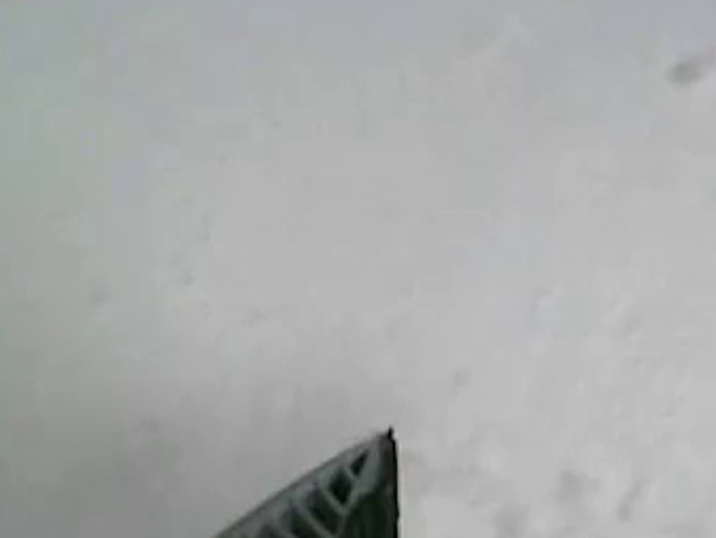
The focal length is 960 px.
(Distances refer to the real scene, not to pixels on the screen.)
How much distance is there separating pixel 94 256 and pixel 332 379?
0.080 meters

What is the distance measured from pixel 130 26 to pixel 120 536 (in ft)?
0.644

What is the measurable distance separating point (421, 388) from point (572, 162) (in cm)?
10.8

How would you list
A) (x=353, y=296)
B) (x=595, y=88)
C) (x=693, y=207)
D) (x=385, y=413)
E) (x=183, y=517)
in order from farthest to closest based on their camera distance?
(x=595, y=88) → (x=693, y=207) → (x=353, y=296) → (x=385, y=413) → (x=183, y=517)

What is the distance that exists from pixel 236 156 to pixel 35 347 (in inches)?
3.53

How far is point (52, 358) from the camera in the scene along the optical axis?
0.265m

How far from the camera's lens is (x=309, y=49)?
0.355m

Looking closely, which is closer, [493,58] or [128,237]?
[128,237]

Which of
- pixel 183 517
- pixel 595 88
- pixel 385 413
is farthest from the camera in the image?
pixel 595 88

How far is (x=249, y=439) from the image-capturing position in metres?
0.251

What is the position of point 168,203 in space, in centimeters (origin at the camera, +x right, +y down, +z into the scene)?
(-5.8, -2.0, 30.3)

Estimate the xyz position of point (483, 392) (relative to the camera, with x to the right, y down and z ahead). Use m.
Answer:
(0.035, 0.034, 0.263)

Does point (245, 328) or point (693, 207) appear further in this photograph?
point (693, 207)

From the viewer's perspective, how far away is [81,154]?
315 millimetres

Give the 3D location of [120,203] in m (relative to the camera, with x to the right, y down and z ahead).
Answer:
(-0.072, -0.020, 0.302)

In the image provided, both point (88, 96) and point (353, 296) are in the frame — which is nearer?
point (353, 296)

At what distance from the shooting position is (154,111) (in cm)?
32.9

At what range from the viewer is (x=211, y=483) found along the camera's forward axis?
0.243m

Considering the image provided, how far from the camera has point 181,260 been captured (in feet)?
0.946

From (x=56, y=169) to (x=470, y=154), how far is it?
132 millimetres

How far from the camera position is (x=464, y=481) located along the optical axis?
246mm

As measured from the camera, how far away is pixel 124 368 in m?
0.263

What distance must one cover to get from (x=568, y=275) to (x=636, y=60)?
0.382ft
